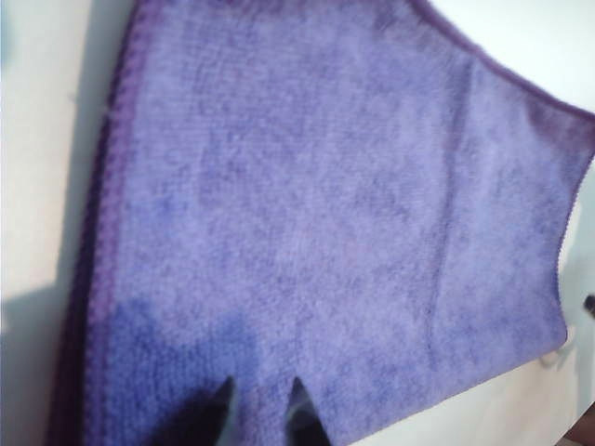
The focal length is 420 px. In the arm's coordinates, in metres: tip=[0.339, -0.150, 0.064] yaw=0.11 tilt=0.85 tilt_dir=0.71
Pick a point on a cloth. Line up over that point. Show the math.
Cloth: pixel (333, 194)
Where the gripper would land: (204, 358)
Gap right in the image ≈ 0.047 m
Gap up in the image ≈ 0.045 m
Image right, in the arm's axes = (cos(yaw), sin(yaw)) = (cos(0.11), sin(0.11)) = (0.994, 0.110)
Image up, in the arm's axes = (-sin(yaw), cos(yaw)) = (-0.110, 0.994)
Move = gap right * image right + gap up * image up = 0.047 * (0.994, 0.110) + 0.045 * (-0.110, 0.994) = (0.042, 0.050) m
Goal = tip + move = (0.339, -0.150) + (0.042, 0.050) = (0.381, -0.100) m
Length of the move = sqrt(0.042^2 + 0.050^2) = 0.065 m
Already lined up (within 0.02 m)? 0.065 >= 0.02, so no
